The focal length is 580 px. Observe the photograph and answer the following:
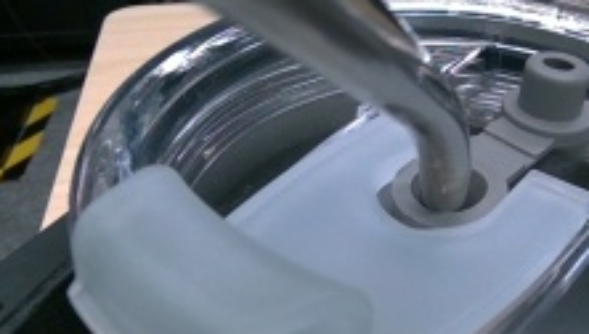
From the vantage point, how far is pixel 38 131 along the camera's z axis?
155.2 cm

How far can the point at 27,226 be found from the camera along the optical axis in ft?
4.233

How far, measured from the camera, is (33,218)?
1309 millimetres

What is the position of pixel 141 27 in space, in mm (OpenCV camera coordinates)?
(-118, -110, 482)

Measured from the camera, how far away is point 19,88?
5.460 feet

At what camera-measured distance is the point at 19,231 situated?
127.7cm

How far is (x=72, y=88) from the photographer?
5.610 feet

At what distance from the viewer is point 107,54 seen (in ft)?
1.460

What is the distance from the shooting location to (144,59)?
1.438ft

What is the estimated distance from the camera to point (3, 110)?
5.298 feet

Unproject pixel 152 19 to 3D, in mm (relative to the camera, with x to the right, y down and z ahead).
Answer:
(-113, -120, 495)
